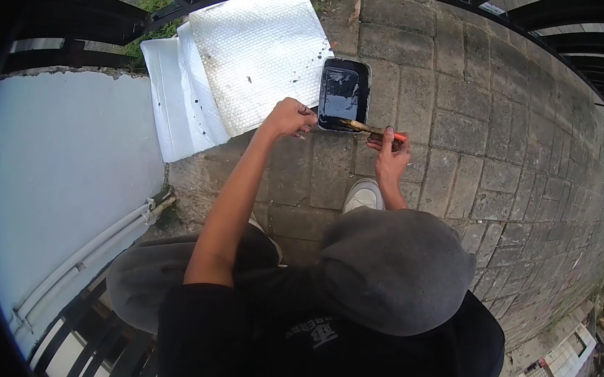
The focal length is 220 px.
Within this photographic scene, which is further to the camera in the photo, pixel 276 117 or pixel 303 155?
pixel 303 155

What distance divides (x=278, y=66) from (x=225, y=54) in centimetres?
14.8

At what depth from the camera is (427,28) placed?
1.353 feet

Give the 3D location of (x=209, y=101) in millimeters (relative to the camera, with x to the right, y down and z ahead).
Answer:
(-238, -218, 494)

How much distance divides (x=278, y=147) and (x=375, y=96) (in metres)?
0.288

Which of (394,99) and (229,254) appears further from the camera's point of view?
(394,99)

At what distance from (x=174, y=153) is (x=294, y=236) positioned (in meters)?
0.427

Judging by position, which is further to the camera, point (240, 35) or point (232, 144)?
point (232, 144)

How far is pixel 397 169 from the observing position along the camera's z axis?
402mm

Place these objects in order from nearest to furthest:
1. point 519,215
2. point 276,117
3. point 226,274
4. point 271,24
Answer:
1. point 226,274
2. point 276,117
3. point 271,24
4. point 519,215

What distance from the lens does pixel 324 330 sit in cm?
21.6

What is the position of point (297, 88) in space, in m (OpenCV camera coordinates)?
(-0.013, -0.242, 0.502)

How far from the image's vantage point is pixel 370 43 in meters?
0.457

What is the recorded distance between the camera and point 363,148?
0.550 m

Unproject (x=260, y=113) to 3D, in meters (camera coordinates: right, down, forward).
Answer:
(-0.103, -0.179, 0.507)

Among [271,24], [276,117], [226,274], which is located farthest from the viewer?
[271,24]

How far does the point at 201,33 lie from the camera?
43.3cm

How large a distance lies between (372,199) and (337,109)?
241 millimetres

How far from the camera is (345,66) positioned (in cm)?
47.8

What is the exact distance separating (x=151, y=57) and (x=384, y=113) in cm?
66.1

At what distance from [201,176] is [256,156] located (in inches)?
14.17

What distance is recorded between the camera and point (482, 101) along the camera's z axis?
0.449 metres

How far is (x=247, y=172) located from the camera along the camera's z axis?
33.2 centimetres
